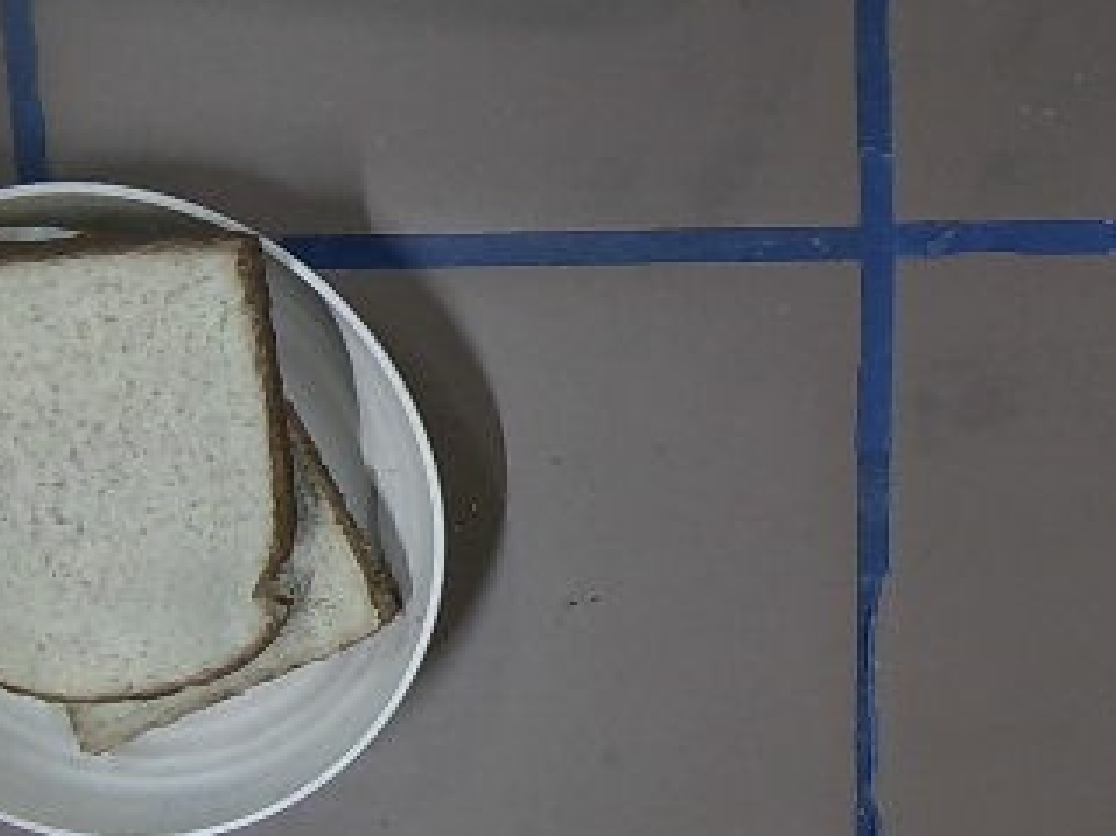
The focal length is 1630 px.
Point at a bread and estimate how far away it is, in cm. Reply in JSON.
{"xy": [75, 393], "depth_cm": 44.7}
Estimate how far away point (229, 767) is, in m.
0.502
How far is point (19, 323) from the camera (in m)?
0.438
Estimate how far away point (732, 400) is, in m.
0.485
